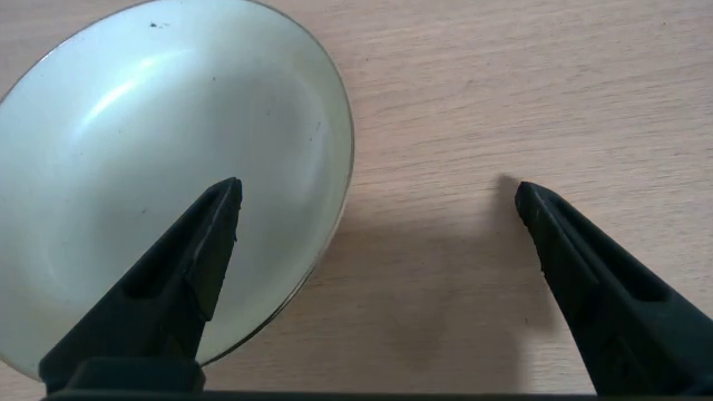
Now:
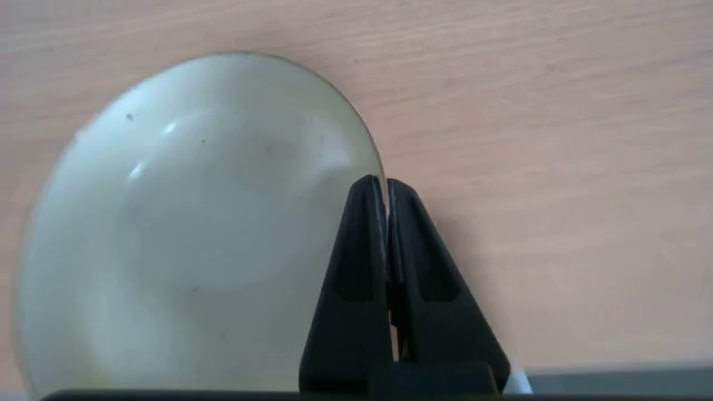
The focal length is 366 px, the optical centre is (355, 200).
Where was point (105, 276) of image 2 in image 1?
[79, 303]
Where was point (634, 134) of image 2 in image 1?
[683, 144]
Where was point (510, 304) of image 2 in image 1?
[548, 342]
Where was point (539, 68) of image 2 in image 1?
[571, 69]
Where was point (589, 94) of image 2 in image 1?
[629, 98]
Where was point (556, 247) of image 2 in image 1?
hidden
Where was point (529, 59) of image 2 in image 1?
[559, 59]
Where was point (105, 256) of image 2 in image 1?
[79, 279]
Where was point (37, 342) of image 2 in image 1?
out of view
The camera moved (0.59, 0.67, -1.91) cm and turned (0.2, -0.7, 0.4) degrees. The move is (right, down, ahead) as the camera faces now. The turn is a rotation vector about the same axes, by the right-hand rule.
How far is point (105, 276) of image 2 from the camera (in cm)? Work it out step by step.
Match in image 1: (79, 303)
Lens distortion: small
With the camera's turn undone = (79, 303) rotated by (-0.2, 0.7, -0.4) degrees = (86, 305)
Parallax in y = 305 - 276 = 29 px
Pixels from centre = 305 - 200 = 105 px
Depth = (focal length * move down - pixels from centre * move ahead) / parallax = (366 * 0.67 - 105 * (-1.91)) / 29 = (245.22 - (-200.55)) / 29 = 445.77 / 29 = 15.4 cm
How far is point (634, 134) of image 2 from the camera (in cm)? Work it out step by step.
Match in image 1: (683, 144)
Lens distortion: small
With the camera's turn undone = (683, 144) rotated by (-0.2, 0.7, -0.4) degrees = (691, 142)
Parallax in x = 691 - 634 = 57 px
Pixels from centre = 691 - 355 = 336 px
Depth = (focal length * move right - pixels from centre * move ahead) / parallax = (366 * 0.59 - 336 * (-1.91)) / 57 = (215.94 - (-641.76)) / 57 = 857.7 / 57 = 15.0 cm
